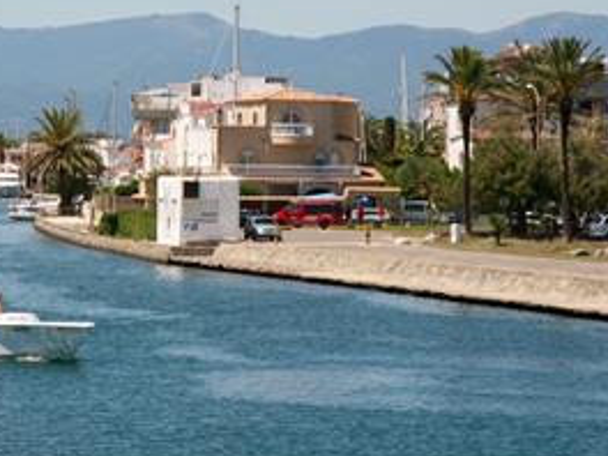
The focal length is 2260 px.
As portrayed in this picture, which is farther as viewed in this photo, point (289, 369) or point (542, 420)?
point (289, 369)

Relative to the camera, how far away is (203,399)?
5333cm

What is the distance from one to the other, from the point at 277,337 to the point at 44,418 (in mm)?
25955

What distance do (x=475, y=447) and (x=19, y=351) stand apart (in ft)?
65.1

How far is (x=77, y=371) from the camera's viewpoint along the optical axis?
196 feet

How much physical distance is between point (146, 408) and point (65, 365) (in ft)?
36.0

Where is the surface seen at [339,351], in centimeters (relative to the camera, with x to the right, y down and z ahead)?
(107, 371, 6836)

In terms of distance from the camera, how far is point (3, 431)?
148 ft

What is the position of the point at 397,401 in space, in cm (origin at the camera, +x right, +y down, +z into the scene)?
(218, 409, 5353)

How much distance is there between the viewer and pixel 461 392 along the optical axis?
55977 millimetres

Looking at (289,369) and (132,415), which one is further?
(289,369)

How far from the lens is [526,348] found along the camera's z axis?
6949 centimetres

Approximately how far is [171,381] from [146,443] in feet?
46.2

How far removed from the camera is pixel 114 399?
173ft

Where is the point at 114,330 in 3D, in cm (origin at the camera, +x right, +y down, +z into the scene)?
(-631, 341, 7493)

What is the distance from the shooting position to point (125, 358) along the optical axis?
64555mm

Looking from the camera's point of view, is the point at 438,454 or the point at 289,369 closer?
the point at 438,454

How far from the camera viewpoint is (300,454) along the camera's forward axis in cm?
4279

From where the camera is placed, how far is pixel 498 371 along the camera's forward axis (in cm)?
6195

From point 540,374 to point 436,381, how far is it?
375 centimetres

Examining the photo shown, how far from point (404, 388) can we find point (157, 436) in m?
12.9
